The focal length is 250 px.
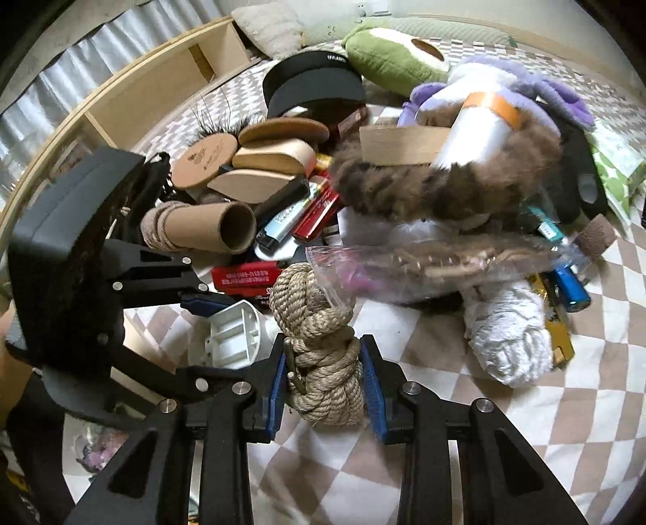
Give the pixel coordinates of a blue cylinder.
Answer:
[569, 286]

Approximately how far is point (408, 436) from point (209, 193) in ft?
0.930

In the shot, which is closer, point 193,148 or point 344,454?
point 344,454

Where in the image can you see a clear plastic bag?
(436,263)

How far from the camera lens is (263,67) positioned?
2.237ft

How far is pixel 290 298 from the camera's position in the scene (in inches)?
3.95

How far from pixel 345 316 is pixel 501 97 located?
162mm

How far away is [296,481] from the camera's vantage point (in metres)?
0.114

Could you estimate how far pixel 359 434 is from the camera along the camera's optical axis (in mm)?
123

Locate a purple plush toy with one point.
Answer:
(544, 93)

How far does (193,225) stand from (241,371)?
13.8cm

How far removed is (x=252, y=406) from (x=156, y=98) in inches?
48.20

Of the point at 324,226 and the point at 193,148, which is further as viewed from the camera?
the point at 193,148

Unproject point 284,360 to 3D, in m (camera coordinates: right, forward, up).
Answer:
(-0.017, 0.097, -0.034)

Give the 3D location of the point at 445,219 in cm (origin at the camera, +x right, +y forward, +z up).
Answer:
(5.3, 10.0, 2.6)

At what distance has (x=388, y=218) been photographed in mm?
117

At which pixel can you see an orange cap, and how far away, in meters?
[492, 105], 0.097 meters

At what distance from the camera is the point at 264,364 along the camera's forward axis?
0.093m

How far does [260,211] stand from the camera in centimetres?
20.9

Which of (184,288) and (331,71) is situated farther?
(331,71)

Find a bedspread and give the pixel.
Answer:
(538, 421)

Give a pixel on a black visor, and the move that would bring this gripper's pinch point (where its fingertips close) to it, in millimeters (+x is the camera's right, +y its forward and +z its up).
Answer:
(315, 84), offset (-14, 112, 276)

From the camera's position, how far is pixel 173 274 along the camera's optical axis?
0.517 ft
